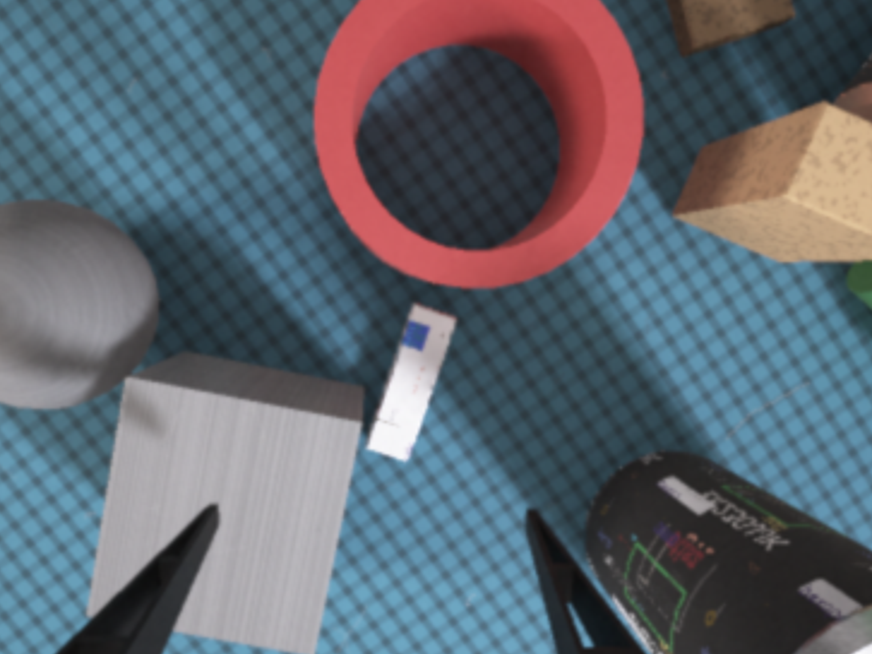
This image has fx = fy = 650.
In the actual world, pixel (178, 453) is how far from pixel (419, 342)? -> approximately 9 cm
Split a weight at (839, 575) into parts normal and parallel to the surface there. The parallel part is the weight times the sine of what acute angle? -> approximately 90 degrees
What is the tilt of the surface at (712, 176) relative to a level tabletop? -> approximately 90 degrees
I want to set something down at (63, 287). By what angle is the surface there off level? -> approximately 35 degrees
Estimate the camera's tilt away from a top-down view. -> approximately 8 degrees
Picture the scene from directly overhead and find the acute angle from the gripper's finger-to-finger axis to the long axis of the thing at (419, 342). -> approximately 71 degrees
